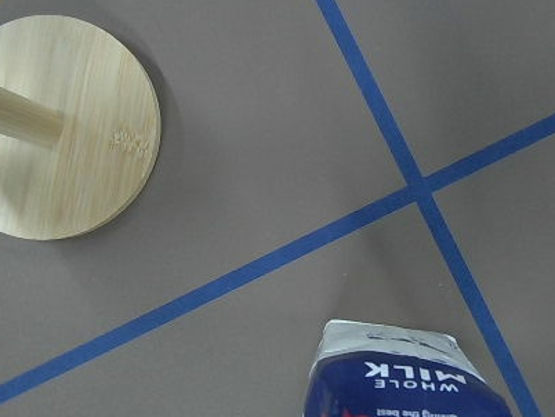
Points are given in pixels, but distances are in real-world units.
the spot at pixel (173, 276)–the spot at pixel (65, 86) distance: 12.3cm
the spot at pixel (17, 166)–the spot at pixel (21, 159) distance: 0.5cm
the spot at pixel (253, 10)–the spot at pixel (461, 235) distance: 17.8cm
depth at the spot at pixel (173, 276): 37.7cm
the spot at pixel (17, 166) depth: 37.7cm
